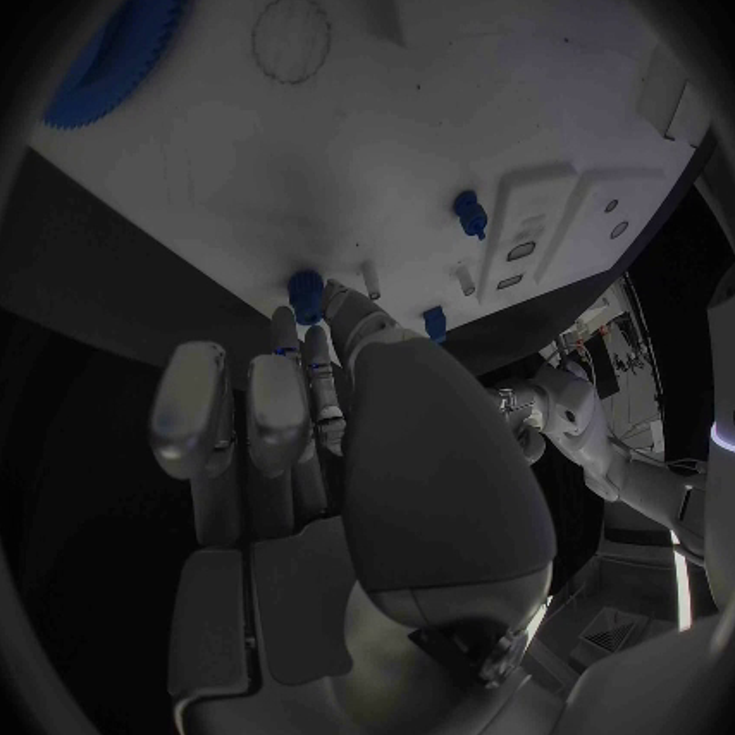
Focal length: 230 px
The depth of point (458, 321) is 9.5in.
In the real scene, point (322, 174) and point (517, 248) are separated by 5.4in, point to point.
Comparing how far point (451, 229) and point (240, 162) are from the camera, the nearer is point (240, 162).
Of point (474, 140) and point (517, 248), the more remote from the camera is point (517, 248).
